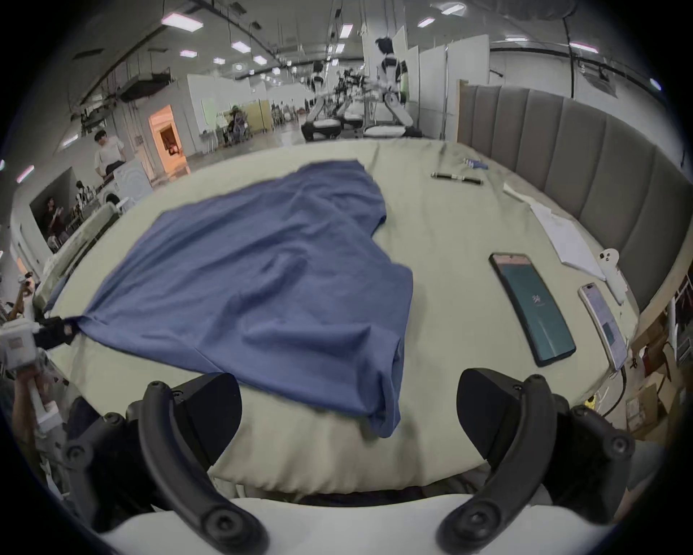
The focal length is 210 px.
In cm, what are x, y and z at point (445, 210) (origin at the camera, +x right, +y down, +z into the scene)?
(17.7, -12.0, 32.6)

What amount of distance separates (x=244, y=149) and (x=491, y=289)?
5515 millimetres

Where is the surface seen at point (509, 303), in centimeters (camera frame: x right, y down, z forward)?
(18.9, 3.0, 18.8)

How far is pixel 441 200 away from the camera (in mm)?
353

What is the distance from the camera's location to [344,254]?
0.804 feet

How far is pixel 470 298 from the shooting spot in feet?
0.655

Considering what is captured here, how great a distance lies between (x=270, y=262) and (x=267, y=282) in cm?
3.8

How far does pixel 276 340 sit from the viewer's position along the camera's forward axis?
17.1cm

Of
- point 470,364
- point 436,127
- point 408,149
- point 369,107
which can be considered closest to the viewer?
point 470,364

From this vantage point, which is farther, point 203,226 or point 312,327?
point 203,226

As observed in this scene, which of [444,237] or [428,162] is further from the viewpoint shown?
[428,162]

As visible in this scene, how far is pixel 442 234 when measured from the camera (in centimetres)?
27.7

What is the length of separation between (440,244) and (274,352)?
24.3 cm

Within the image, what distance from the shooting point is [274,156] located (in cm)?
72.3

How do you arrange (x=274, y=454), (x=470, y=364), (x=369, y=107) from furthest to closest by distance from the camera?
(x=369, y=107) → (x=470, y=364) → (x=274, y=454)

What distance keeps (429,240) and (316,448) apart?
271 millimetres

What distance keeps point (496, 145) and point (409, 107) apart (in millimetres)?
3824

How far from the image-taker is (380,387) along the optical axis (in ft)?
0.436

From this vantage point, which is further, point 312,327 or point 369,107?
point 369,107

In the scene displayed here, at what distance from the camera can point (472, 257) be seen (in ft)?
0.797

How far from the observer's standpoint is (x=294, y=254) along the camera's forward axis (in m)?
0.249

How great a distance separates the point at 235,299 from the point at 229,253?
9.4cm

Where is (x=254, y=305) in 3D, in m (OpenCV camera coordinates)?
(-0.098, 0.030, 0.204)
